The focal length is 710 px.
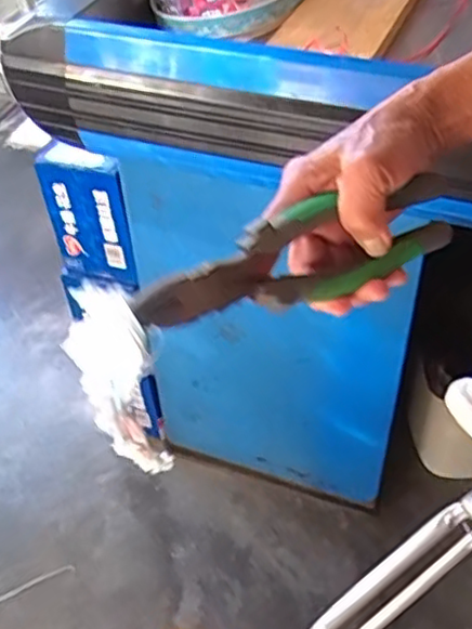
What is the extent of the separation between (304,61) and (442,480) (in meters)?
0.869

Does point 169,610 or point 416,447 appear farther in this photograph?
point 416,447

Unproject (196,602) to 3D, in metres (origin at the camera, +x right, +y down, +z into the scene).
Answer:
(-0.063, 0.458, 1.190)

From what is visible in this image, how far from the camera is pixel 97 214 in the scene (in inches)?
39.15

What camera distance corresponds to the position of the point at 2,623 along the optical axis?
1.174 m

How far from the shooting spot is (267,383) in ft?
3.601

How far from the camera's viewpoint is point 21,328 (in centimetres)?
158.6

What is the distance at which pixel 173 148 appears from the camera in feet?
2.557

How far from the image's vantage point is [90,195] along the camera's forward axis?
970 millimetres

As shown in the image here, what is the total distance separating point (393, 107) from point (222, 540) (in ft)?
3.266

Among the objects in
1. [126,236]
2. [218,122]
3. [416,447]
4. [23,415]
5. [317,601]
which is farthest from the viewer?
[23,415]

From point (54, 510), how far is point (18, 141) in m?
1.166

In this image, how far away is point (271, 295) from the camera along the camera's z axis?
397mm

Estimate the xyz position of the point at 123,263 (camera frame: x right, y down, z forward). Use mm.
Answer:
(-164, -75, 1040)

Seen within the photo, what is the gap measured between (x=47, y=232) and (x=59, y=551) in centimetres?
83.3

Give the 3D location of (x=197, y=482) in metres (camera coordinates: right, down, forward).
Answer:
(-0.070, 0.301, 1.325)

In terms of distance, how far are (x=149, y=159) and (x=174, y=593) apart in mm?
738

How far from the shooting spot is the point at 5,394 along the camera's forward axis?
4.857 ft

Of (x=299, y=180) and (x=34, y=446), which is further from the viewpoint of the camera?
(x=34, y=446)

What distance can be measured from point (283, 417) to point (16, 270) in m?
0.862

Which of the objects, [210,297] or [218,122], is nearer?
[210,297]

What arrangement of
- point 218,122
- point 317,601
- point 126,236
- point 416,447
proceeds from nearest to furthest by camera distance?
point 218,122, point 126,236, point 317,601, point 416,447

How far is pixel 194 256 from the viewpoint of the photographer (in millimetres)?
952
